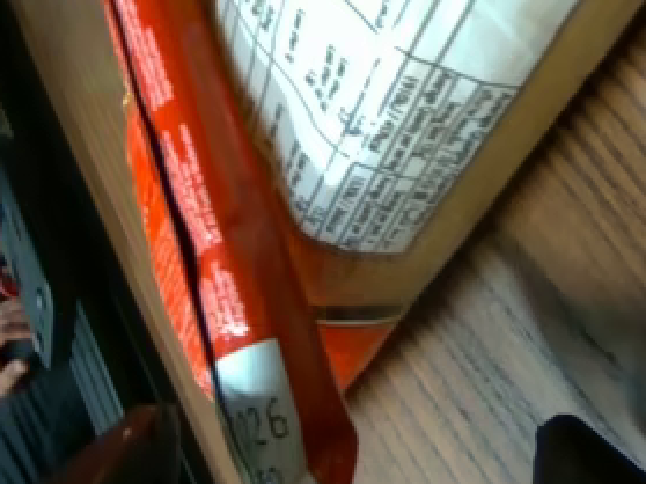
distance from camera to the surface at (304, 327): 9.2 cm.
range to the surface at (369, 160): 8.5 cm.
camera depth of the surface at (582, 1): 6.7 cm.
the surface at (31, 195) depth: 30.4 cm.
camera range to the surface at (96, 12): 25.2 cm.
